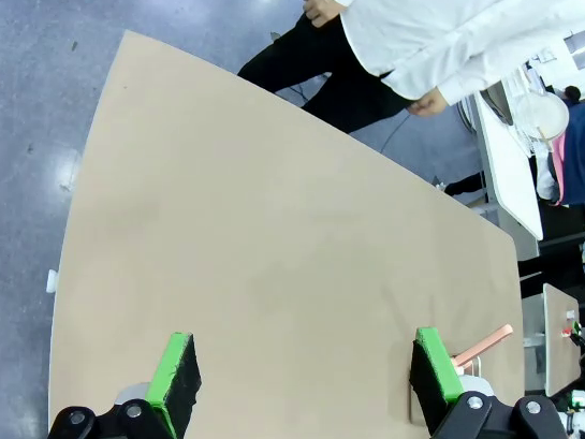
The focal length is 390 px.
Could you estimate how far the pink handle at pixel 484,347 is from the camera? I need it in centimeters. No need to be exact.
56 cm
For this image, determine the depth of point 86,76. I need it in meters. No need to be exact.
1.17 m
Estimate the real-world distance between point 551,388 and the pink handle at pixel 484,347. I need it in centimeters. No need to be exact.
148 cm
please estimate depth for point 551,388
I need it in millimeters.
1497 mm
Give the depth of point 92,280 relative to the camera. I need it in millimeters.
320 mm
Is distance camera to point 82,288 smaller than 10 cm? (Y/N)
N
